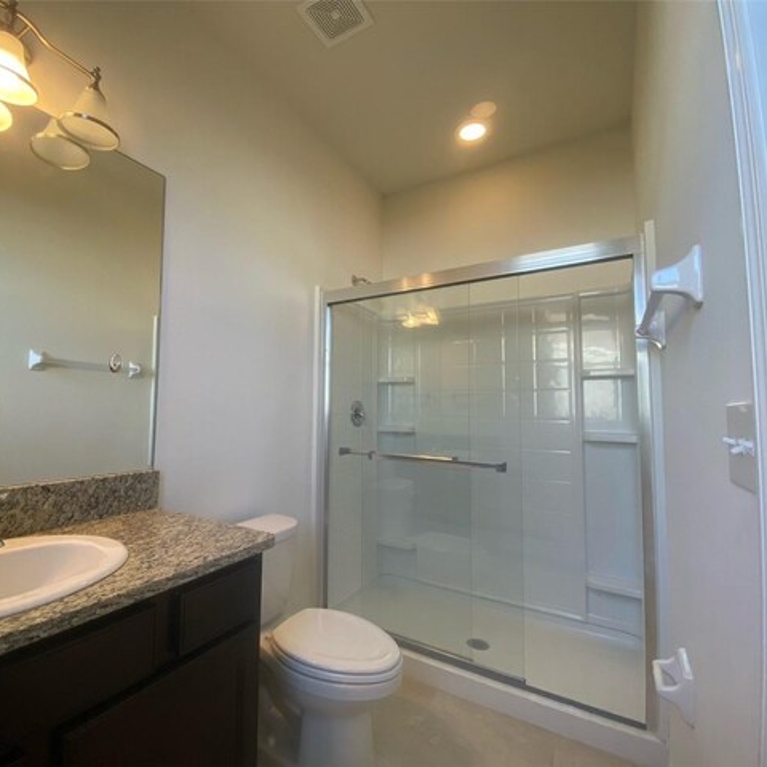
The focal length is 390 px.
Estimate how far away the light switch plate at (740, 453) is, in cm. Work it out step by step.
Edges: (737, 402), (744, 490)
Real size: about 11.8 cm
Size in pixels = sqrt((744 - 737)^2 + (490 - 402)^2) = 88 px
Depth = focal length * real size / size in pixels = 390 * 11.8 / 88 = 52.3 cm
